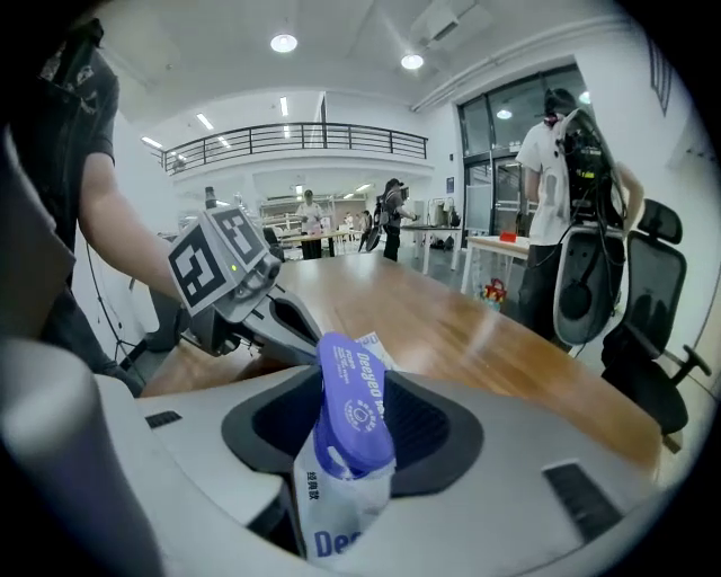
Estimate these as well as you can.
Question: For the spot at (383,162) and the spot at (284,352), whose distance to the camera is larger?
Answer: The spot at (383,162)

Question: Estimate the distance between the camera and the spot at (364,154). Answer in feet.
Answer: 11.8 feet

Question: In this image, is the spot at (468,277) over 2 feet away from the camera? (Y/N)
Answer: Y

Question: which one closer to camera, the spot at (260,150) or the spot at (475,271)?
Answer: The spot at (475,271)

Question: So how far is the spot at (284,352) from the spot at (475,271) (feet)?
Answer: 5.2 feet

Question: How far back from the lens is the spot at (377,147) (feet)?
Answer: 12.2 feet

